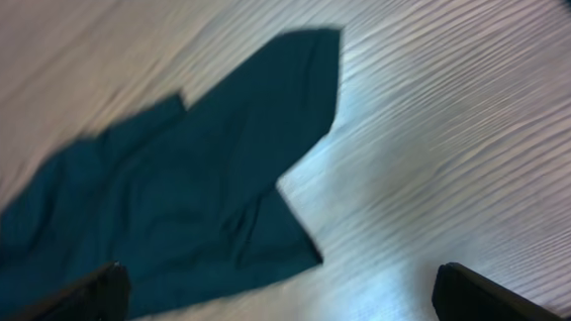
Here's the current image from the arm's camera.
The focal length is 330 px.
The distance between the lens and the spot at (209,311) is 423 millimetres.
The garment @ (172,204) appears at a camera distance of 421 millimetres.
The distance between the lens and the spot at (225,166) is 402 millimetres.
